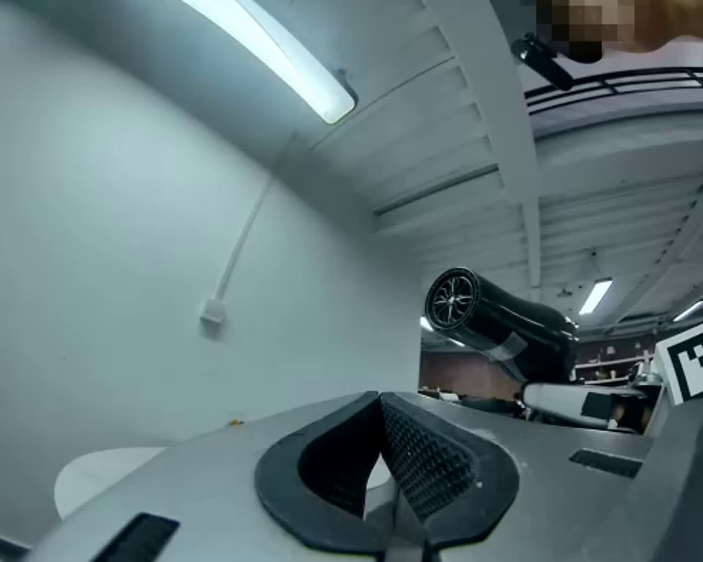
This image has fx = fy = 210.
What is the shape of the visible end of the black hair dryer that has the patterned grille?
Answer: Round
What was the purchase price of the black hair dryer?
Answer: The price of the hair dryer cannot be determined from the photo.
Please report how much more distance separates the camera from point (562, 224) than from the hair dryer at (498, 315).
Answer: 136cm
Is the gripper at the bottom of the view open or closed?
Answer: The gripper appears closed, with its fingertips meeting.
